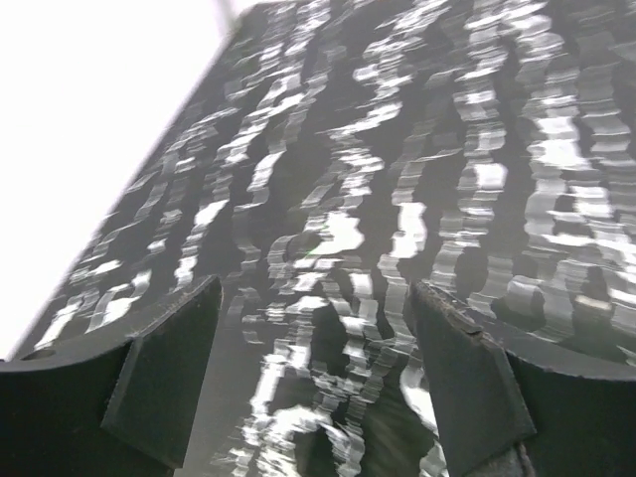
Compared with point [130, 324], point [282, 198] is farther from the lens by 0.24 meters.
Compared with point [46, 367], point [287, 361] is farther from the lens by 0.19 meters.
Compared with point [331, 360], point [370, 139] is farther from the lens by 0.11 meters.
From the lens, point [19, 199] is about 0.33 meters away.
